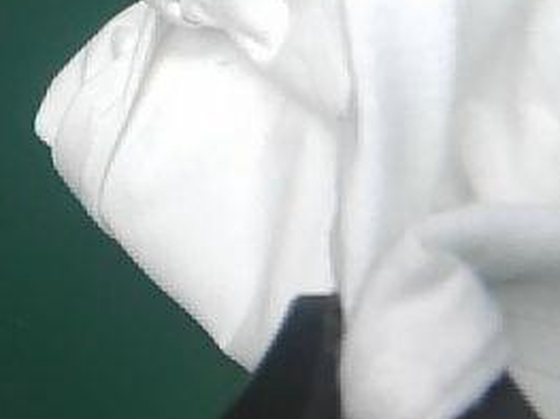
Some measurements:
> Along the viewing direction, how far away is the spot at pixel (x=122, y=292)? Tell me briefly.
Close to 0.415 m.
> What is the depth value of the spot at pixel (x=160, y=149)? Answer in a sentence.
That's 0.382 m.
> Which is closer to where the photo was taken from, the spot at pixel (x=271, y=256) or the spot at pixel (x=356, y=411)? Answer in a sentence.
The spot at pixel (x=356, y=411) is the nearer one.
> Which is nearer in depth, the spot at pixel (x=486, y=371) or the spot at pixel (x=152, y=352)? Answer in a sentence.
The spot at pixel (x=486, y=371) is nearer the lens.
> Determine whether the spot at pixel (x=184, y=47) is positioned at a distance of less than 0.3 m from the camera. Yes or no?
No.
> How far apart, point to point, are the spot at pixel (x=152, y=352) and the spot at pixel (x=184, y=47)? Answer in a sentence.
I'd say 0.112 m.
